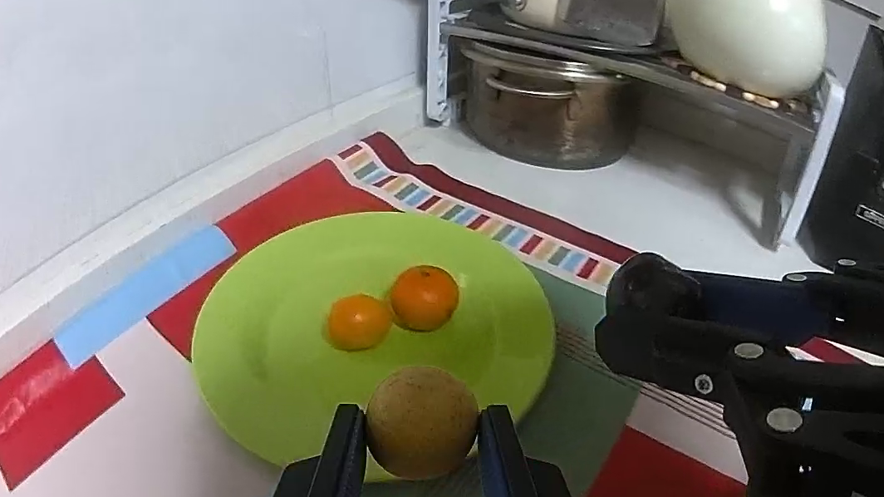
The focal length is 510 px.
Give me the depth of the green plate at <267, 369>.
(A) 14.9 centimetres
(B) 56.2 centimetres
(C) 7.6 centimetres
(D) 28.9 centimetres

D

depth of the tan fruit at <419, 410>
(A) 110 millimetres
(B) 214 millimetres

A

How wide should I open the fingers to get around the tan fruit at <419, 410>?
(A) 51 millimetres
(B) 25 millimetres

B

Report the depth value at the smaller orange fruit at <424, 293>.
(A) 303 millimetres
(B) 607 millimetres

A

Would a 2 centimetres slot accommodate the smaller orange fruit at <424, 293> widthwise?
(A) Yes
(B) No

B

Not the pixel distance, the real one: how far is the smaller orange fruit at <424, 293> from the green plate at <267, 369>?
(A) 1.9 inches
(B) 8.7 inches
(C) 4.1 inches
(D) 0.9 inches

C

